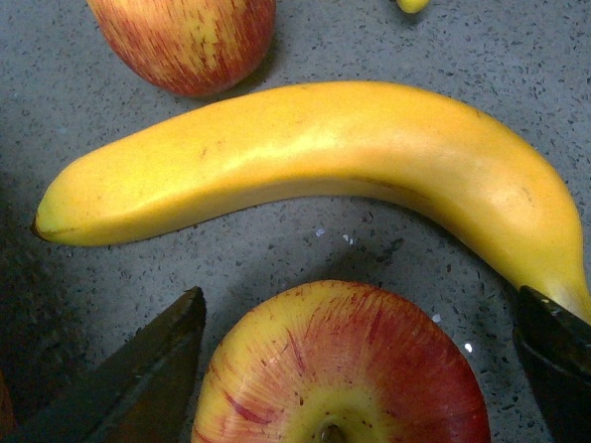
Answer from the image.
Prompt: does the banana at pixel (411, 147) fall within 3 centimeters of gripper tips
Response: No

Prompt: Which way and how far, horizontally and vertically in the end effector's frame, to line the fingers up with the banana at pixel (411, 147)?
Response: 1.9 centimeters right, 2.6 centimeters up

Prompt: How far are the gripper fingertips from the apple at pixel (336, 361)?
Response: 2.4 centimeters

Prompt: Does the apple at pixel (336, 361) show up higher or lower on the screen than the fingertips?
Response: Lower

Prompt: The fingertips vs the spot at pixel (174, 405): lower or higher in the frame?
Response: Higher

